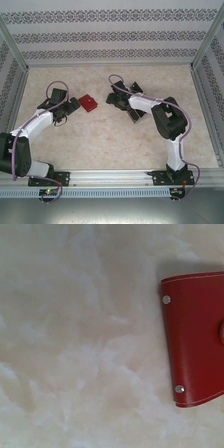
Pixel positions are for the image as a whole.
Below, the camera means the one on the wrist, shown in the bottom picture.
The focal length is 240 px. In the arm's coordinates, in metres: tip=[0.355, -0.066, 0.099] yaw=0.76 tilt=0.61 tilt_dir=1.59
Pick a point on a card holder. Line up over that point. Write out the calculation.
Card holder: pixel (204, 338)
Where the gripper would land: (65, 395)
Offset right in the picture ≈ 0.109 m
Offset up in the picture ≈ 0.042 m
Picture right, in the arm's axes = (cos(yaw), sin(yaw)) = (cos(0.76), sin(0.76)) = (0.725, 0.689)
Picture up, in the arm's axes = (-sin(yaw), cos(yaw)) = (-0.689, 0.725)
Move = offset right × picture right + offset up × picture up = 0.109 × (0.725, 0.689) + 0.042 × (-0.689, 0.725) = (0.050, 0.106) m
New position = tip + move = (0.355, -0.066) + (0.050, 0.106) = (0.405, 0.040) m
Distance to move = √(0.050² + 0.106²) = 0.117 m
Lined up already (within 0.02 m)? 0.117 ≥ 0.02, so no
